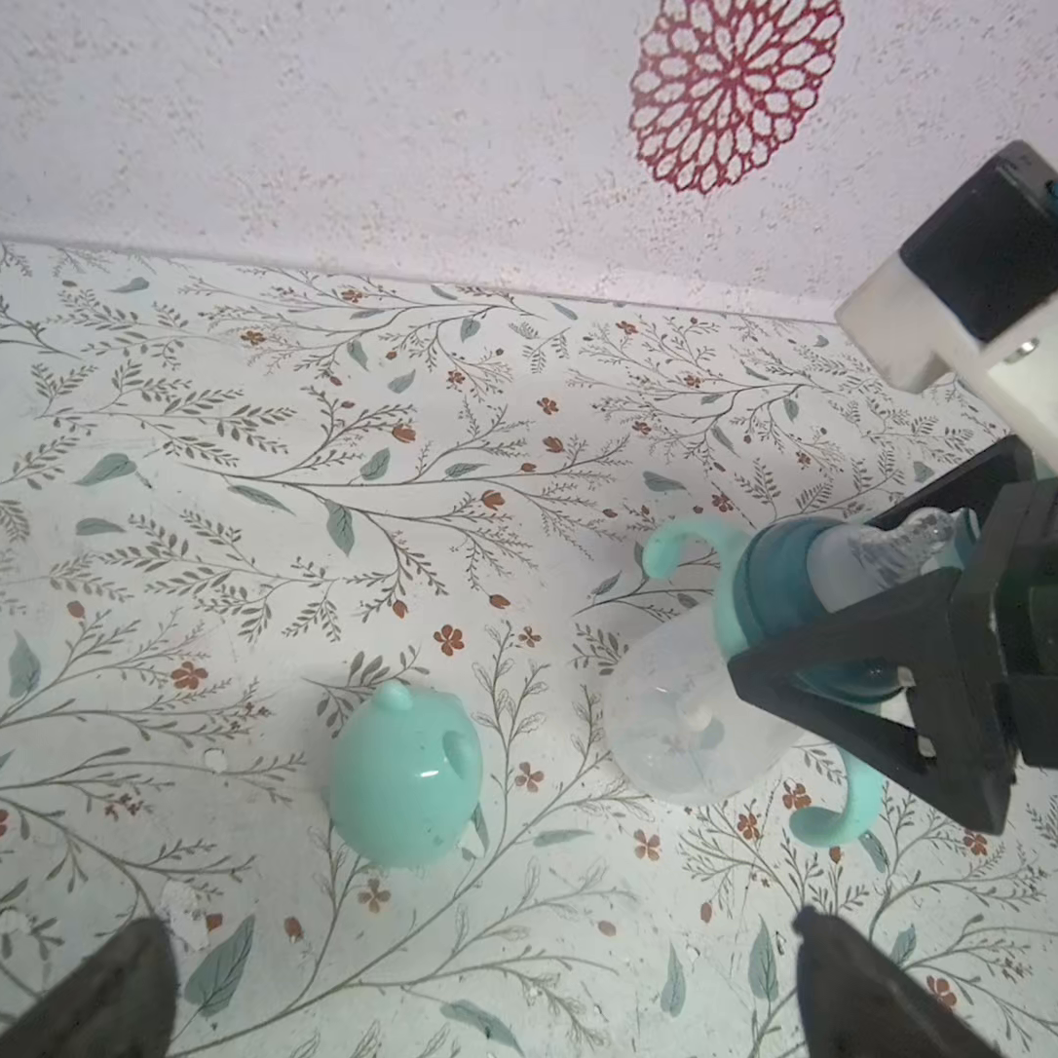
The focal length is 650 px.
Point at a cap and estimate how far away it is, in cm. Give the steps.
Location: (405, 780)
Opposite edges: (330, 761), (480, 794)
Size in the image = sqrt((480 - 330)^2 + (794 - 761)^2) = 154 px
Physical size: about 6.1 cm
Depth = focal length * physical size / size in the image = 650 * 6.1 / 154 = 25.7 cm
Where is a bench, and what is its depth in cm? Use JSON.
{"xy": [18, 456], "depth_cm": 34.8}
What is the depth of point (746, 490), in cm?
46.7
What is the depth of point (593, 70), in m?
0.487
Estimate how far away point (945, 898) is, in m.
0.322
